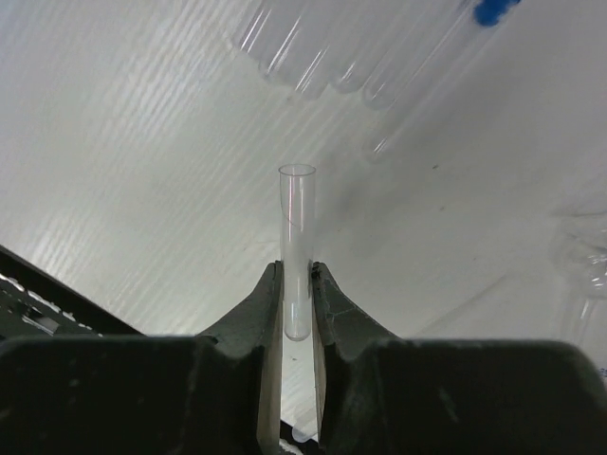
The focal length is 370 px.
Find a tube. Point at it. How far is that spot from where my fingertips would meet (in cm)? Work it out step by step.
Where the fingertips would meet: pixel (298, 270), depth ~ 14.9 cm
Tube: pixel (298, 179), depth ~ 16.4 cm
Ahead = object depth - fingertip depth = 16.4 - 14.9 = 1.5 cm
Right of the fingertips ~ 0.0 cm
Down from the fingertips ~ -3.9 cm
Straight-line distance = sqrt(ahead**2 + right**2 + down**2) = sqrt(1.5**2 + 0.0**2 + (-3.9)**2) = 4.2 cm
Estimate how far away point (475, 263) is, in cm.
18.4
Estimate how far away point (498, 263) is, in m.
0.184
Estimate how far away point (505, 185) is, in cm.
16.7
